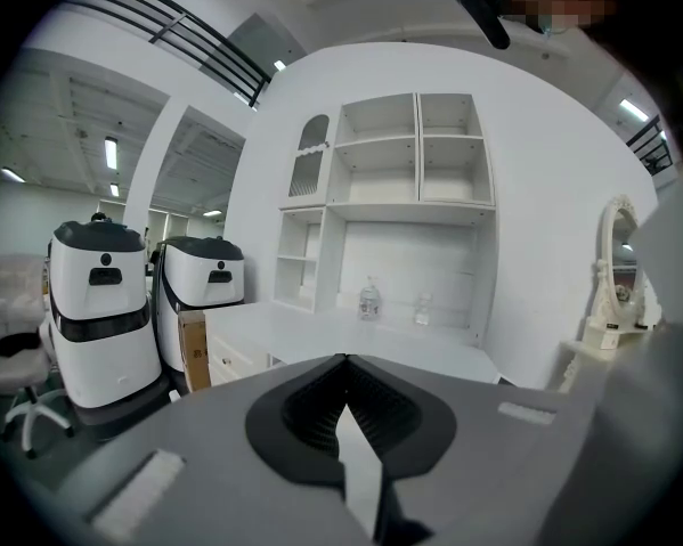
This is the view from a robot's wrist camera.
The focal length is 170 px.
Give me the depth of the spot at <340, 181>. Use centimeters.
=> Roughly 82.3 centimeters from the viewpoint.
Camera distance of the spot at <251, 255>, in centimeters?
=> That's 128.9 centimeters.
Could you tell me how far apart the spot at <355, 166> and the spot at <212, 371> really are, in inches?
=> Straight line: 48.1 inches.
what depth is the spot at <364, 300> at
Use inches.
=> I'd say 29.1 inches.
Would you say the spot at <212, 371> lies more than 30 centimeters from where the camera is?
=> yes
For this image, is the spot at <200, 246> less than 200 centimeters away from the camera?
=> yes
